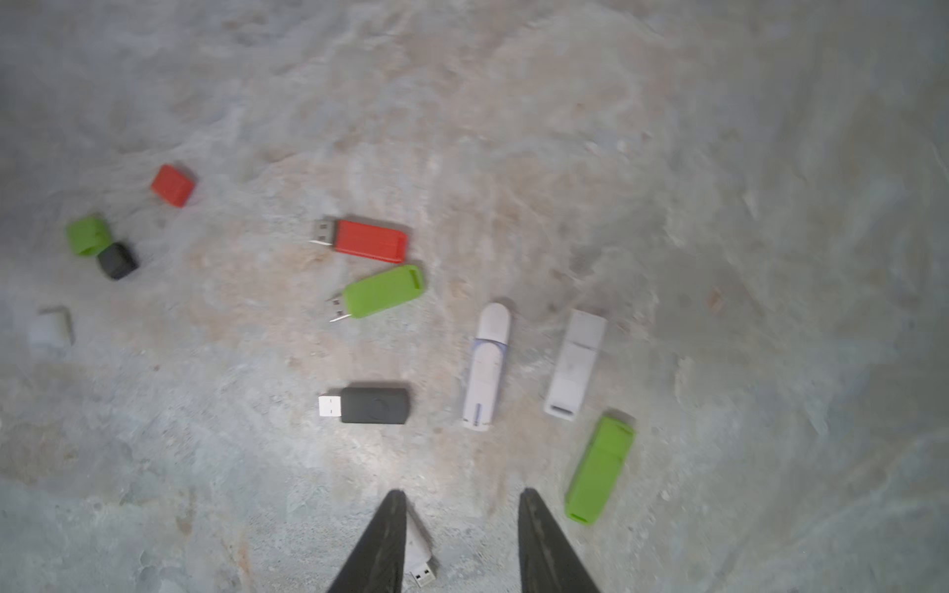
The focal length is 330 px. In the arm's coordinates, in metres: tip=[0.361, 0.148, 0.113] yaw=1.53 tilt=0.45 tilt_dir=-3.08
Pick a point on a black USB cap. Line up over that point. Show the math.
Black USB cap: at (361, 404)
Where the gripper would land: (470, 405)
Gap right in the picture ≈ -0.065 m
Gap up in the picture ≈ -0.001 m
Picture right, in the arm's axes = (cos(yaw), sin(yaw)) = (cos(1.53), sin(1.53)) = (0.041, 0.999)
Picture up, in the arm's axes = (-sin(yaw), cos(yaw)) = (-0.999, 0.041)
Move = gap right × picture right + gap up × picture up = -0.065 × (0.041, 0.999) + (-0.001) × (-0.999, 0.041) = (-0.002, -0.065) m
Goal = tip + move = (0.361, 0.148) + (-0.002, -0.065) = (0.359, 0.083) m
Distance to move = √((-0.002)² + (-0.065)²) = 0.065 m
Lined up to begin with (within 0.02 m)? 0.065 ≥ 0.02, so no
